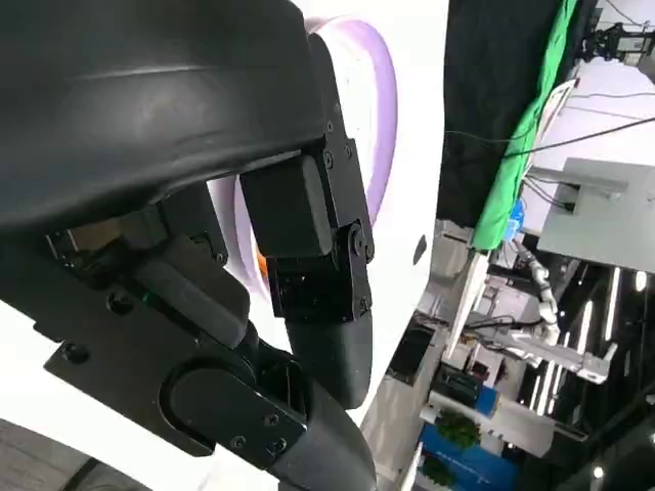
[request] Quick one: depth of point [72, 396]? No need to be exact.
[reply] roughly 8 inches
